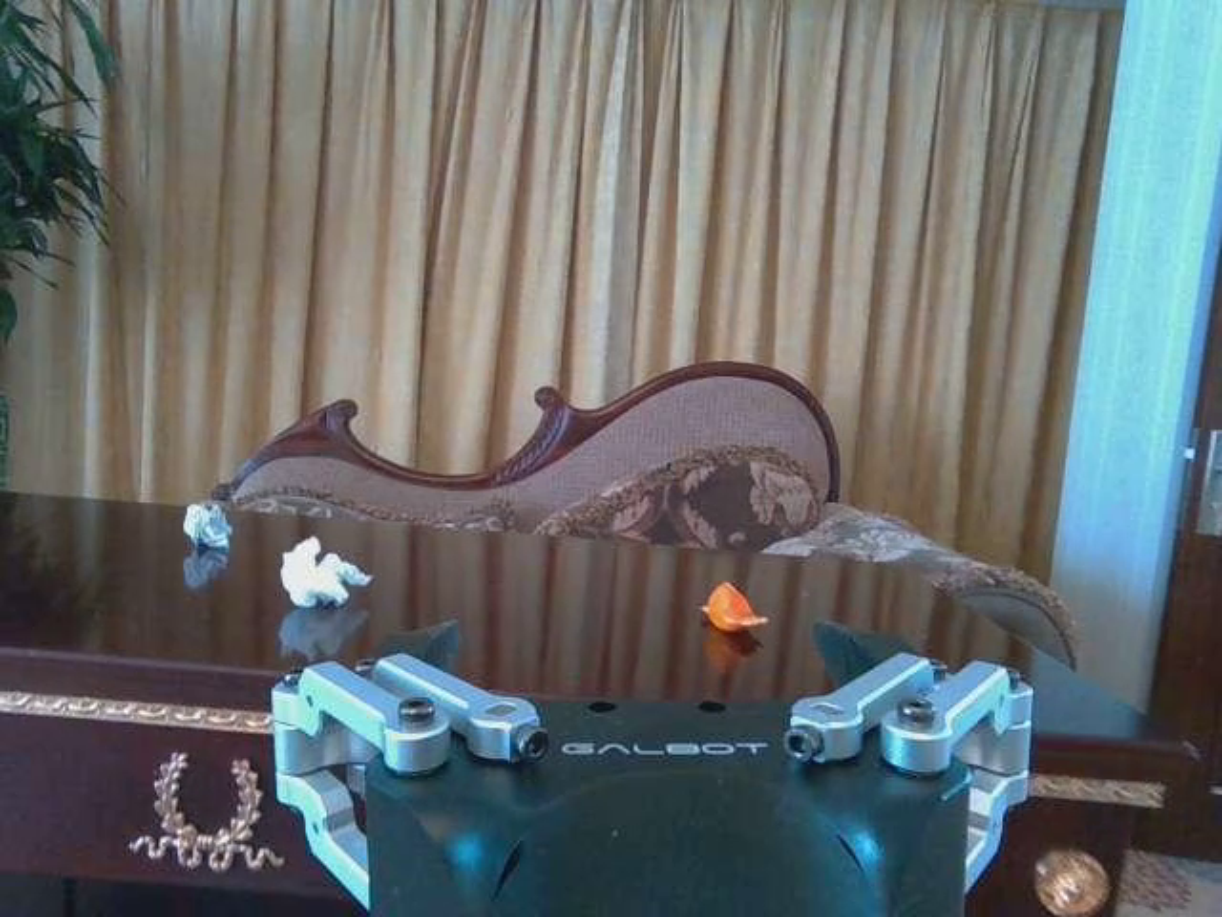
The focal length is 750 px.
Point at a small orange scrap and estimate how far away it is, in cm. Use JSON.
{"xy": [728, 610], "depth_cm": 57.7}
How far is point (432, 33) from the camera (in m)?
2.451
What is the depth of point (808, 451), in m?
2.012
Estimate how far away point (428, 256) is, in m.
2.521
